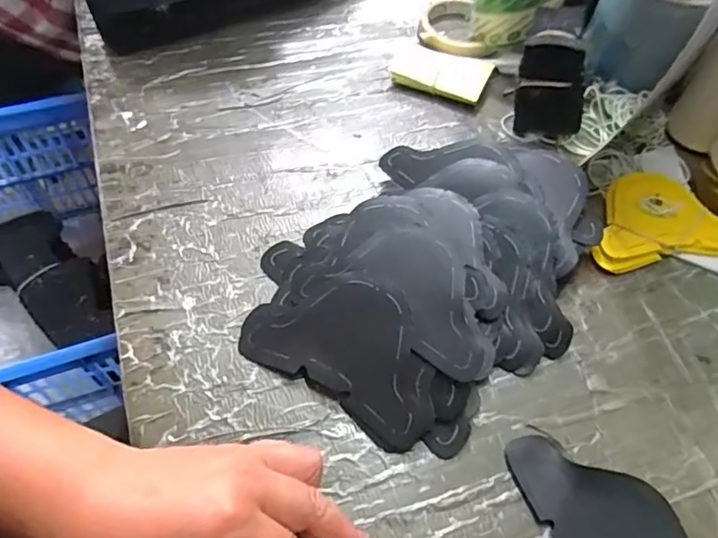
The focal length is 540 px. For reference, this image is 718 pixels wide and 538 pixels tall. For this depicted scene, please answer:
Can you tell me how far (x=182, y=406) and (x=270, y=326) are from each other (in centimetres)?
7.6

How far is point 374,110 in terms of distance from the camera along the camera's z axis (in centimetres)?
52.1

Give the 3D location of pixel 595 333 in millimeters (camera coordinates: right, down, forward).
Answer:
(176, 48, 399)

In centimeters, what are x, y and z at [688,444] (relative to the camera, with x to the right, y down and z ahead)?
(21.9, 11.6, 35.6)

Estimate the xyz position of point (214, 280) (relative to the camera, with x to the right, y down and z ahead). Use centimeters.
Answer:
(-10.8, 0.8, 40.7)

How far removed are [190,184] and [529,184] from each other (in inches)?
10.98

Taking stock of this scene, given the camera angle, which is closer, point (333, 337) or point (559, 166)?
point (333, 337)

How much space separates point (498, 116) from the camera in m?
0.523

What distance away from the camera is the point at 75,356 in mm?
559

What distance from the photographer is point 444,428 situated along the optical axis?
34.6 centimetres

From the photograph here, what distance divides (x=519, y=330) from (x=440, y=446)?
101mm

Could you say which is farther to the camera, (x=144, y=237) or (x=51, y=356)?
(x=51, y=356)

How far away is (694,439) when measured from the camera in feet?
1.174

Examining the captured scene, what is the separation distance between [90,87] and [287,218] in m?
0.241

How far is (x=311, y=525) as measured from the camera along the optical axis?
0.282m

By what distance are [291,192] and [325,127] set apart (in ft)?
0.275

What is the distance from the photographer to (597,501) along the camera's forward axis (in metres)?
0.327

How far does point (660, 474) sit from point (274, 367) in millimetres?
260

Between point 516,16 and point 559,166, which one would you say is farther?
point 516,16

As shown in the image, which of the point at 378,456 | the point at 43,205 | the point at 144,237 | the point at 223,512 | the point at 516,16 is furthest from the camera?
the point at 43,205

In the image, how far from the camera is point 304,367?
36.2 cm

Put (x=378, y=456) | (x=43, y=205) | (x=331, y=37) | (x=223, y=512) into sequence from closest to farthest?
(x=223, y=512) < (x=378, y=456) < (x=331, y=37) < (x=43, y=205)

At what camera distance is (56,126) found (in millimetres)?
761
